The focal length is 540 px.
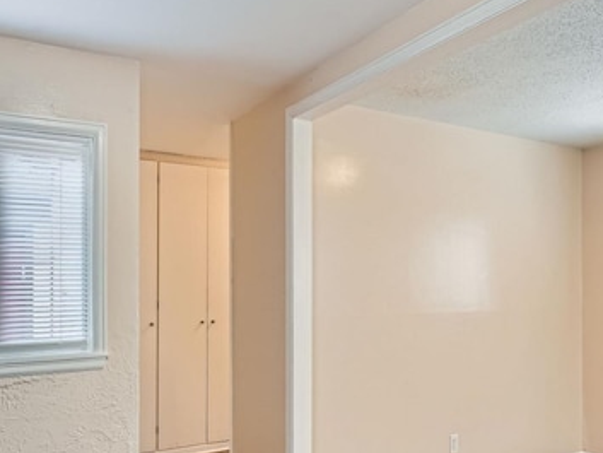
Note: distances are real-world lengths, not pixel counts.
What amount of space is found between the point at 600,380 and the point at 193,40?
12.9ft

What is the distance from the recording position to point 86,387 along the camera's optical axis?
92.1 inches

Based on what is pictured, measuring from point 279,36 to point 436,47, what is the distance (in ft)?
2.27

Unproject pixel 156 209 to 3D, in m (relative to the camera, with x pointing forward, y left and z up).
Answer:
(4.44, 1.22, 0.13)

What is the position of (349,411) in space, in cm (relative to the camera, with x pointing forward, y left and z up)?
(318, -28, -112)

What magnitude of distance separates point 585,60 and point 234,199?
2095 millimetres

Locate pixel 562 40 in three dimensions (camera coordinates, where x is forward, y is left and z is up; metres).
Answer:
(2.47, -1.12, 0.79)

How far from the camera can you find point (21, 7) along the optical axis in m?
2.06

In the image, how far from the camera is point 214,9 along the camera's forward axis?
6.96 feet

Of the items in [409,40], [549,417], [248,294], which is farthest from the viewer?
[549,417]

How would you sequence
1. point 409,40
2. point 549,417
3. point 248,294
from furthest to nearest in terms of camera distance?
point 549,417 → point 248,294 → point 409,40

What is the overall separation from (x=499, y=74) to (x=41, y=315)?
250 cm

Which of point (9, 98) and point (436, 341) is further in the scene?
point (436, 341)

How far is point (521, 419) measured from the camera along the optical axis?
397 centimetres

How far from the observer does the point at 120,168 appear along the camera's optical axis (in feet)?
8.23

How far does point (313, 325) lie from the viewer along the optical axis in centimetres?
307

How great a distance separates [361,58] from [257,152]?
1119 millimetres

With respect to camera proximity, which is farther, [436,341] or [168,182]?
[168,182]

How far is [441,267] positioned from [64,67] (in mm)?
2556

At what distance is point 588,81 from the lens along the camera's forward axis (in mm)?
2968

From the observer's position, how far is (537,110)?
11.4ft

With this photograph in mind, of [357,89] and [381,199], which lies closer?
[357,89]

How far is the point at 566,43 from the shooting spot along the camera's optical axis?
2.50 meters
